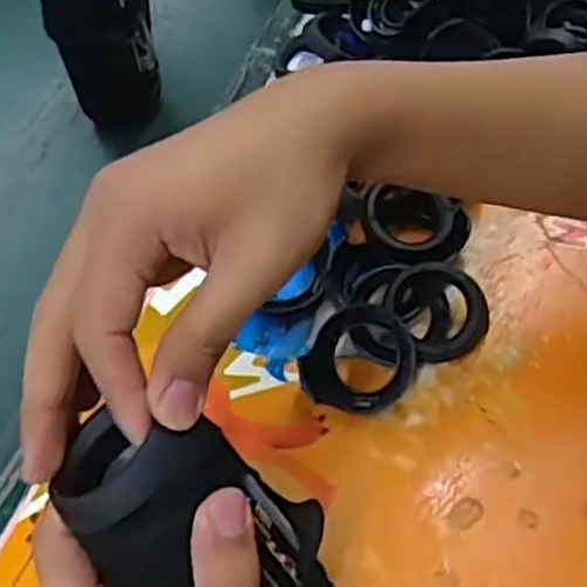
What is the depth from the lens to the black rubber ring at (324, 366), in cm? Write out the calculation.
Edges: (297, 362), (417, 362)
Physical size parallel to the image plane ≈ 6.9 cm
Size in the image = 417 - 297 = 120 px
Focal length ≈ 810 px
Depth = focal length · physical size / size in the image = 810 · 6.9 / 120 = 46.6 cm
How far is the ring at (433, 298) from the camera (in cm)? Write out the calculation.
Edges: (411, 266), (467, 355)
Physical size parallel to the image plane ≈ 6.3 cm
Size in the image = √((467 - 411)² + (355 - 266)²) = 105 px
Depth = focal length · physical size / size in the image = 810 · 6.3 / 105 = 48.6 cm
